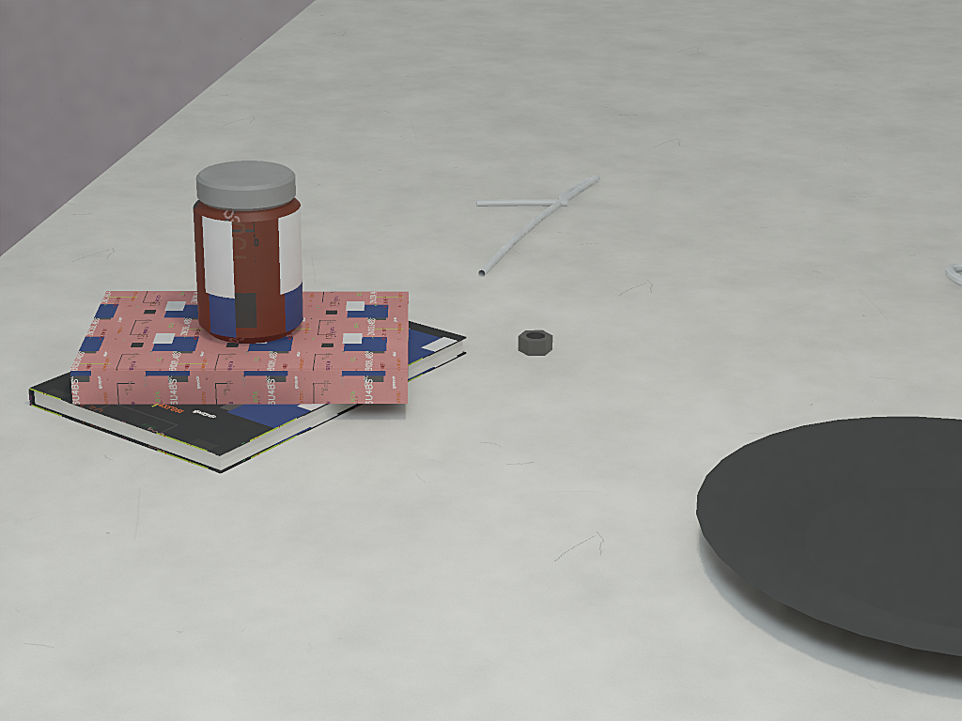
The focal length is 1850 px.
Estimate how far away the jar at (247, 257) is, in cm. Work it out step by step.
Real span ≈ 10.9 cm
Opposite edges: (245, 160), (250, 342)
Span in pixels = √((250 − 245)² + (342 − 160)²) = 182 px
Distance from the camera = focal length × real span ÷ span in pixels = 1850 × 10.9 ÷ 182 = 110.8 cm
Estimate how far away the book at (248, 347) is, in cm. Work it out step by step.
Real span ≈ 19.2 cm
Opposite edges: (81, 347), (408, 347)
Span in pixels = 408 − 81 = 327 px
Distance from the camera = focal length × real span ÷ span in pixels = 1850 × 19.2 ÷ 327 = 108.6 cm
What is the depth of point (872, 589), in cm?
88.9
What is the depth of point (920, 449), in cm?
101.8
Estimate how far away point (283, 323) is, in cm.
109.6
